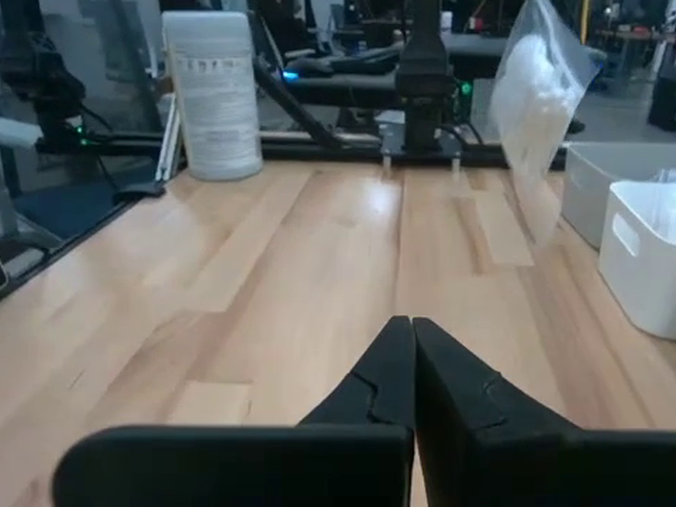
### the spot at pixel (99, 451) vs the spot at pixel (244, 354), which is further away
the spot at pixel (244, 354)

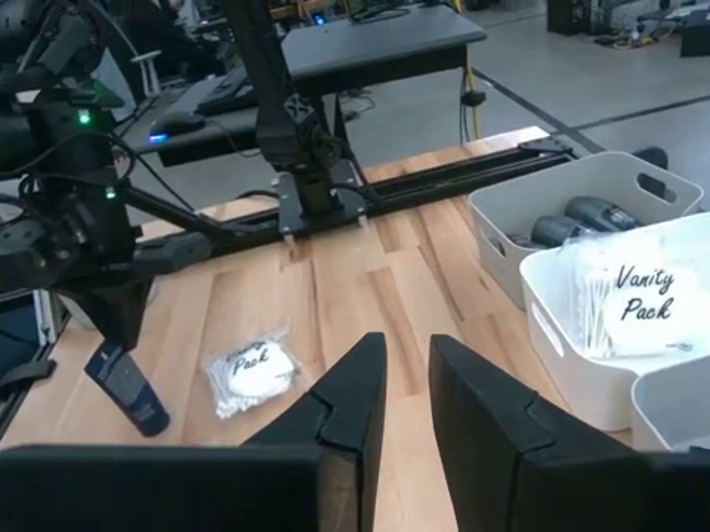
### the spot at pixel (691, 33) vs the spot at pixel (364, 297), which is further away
the spot at pixel (691, 33)

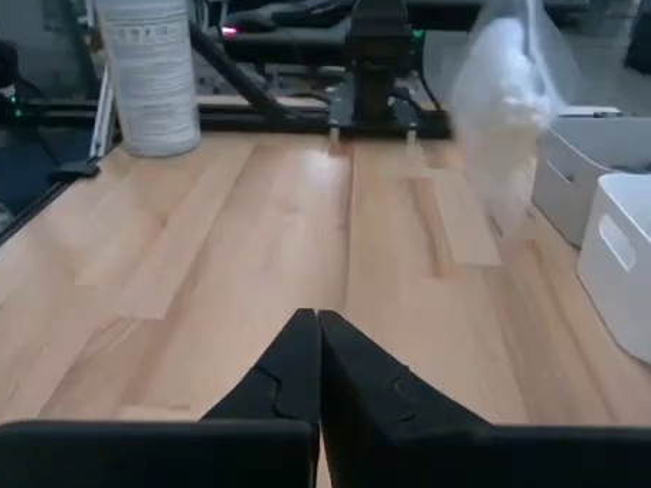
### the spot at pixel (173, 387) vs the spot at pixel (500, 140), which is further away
the spot at pixel (173, 387)

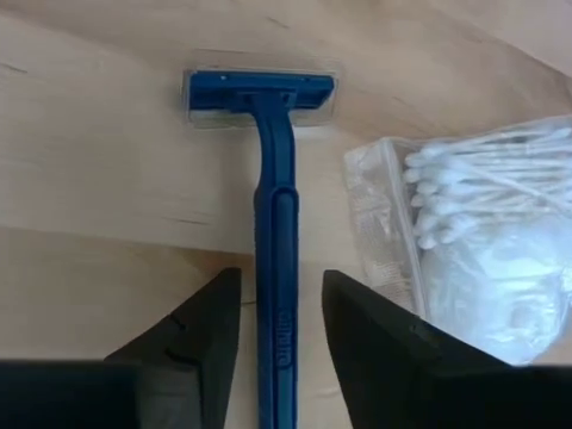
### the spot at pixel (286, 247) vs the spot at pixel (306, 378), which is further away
the spot at pixel (306, 378)

